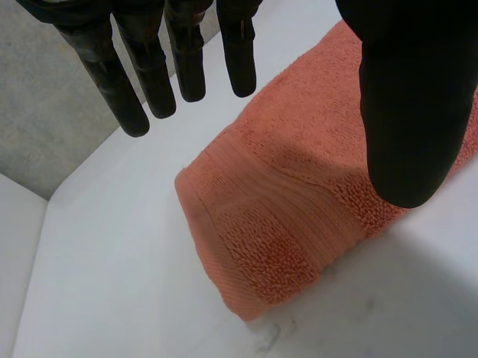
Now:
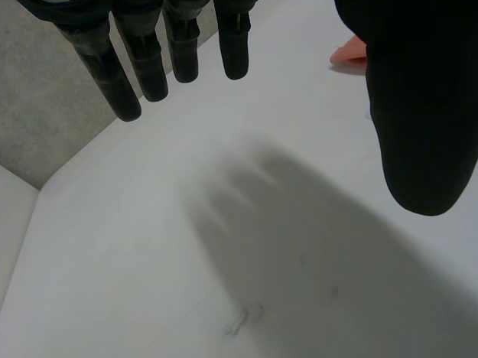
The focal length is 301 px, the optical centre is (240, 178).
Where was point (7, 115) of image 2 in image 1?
[12, 127]
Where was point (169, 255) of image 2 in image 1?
[189, 267]
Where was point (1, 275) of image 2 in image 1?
[16, 289]
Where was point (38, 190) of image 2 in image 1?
[47, 200]
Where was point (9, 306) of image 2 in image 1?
[26, 321]
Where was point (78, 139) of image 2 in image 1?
[84, 148]
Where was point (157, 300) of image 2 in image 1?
[180, 315]
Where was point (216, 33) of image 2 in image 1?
[218, 34]
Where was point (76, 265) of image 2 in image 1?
[92, 278]
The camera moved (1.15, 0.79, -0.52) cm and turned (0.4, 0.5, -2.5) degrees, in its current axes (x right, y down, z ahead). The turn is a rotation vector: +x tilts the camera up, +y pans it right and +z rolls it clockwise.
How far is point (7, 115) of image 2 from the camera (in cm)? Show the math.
In image 1: (12, 127)
Lens distortion: small
Corrected for the turn = (12, 127) rotated by (-0.4, -0.5, 2.5) degrees = (11, 119)
Disparity in x = 11 - 7 = 4 px, too small to triangulate
Depth by eye ~ 55.0 cm
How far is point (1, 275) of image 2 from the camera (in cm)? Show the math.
In image 1: (16, 289)
Lens distortion: small
Corrected for the turn = (16, 289) rotated by (-0.4, -0.5, 2.5) degrees = (7, 282)
Disparity in y = 282 - 275 = 7 px, too small to triangulate
Depth by eye ~ 39.1 cm
